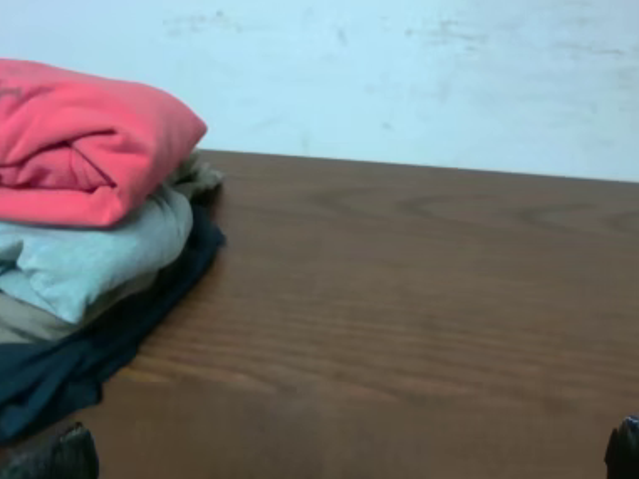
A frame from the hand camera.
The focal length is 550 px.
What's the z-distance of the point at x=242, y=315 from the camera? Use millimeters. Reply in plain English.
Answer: It's about 381 mm away.
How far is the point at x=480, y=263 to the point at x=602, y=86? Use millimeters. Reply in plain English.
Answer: Best guess: 258 mm.
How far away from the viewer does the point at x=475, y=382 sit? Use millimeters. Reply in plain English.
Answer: It's roughly 330 mm from the lens.
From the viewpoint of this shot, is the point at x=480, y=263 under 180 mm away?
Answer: nope
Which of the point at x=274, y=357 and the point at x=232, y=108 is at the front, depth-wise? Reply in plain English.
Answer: That's the point at x=274, y=357.
